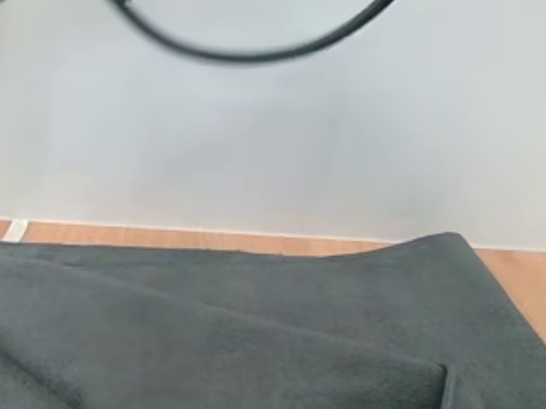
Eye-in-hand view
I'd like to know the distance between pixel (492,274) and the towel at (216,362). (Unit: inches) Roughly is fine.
Straight line: 8 in.
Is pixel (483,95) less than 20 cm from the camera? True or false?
false
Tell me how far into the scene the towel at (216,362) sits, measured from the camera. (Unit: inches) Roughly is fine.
It's roughly 14 in from the lens.
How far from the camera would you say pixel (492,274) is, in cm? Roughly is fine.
I'd estimate 47 cm.
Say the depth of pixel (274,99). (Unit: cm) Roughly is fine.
Depth: 46 cm.
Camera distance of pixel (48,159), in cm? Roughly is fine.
47 cm, roughly.
